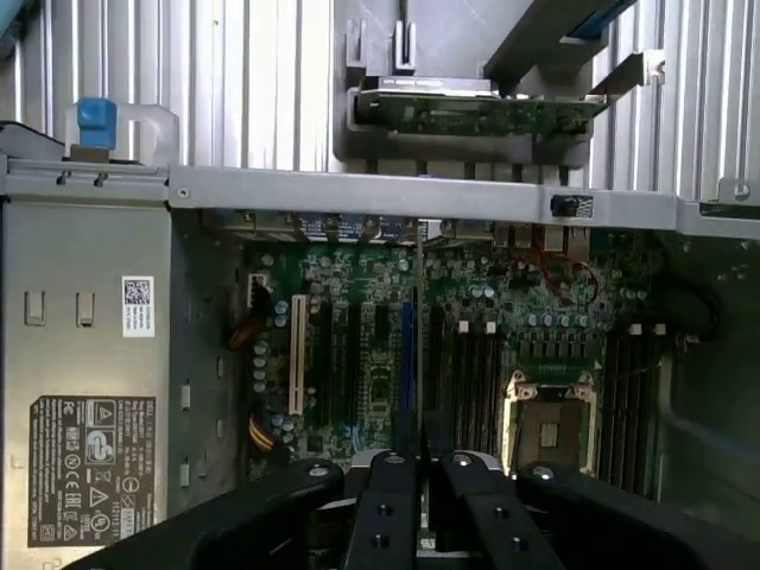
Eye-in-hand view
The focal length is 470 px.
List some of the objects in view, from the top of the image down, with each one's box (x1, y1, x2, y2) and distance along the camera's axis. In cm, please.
open metal computer case: [0, 0, 760, 569]; 36.2 cm
green expansion card: [355, 76, 607, 137]; 30.2 cm
green expansion card: [246, 232, 661, 470]; 36.6 cm

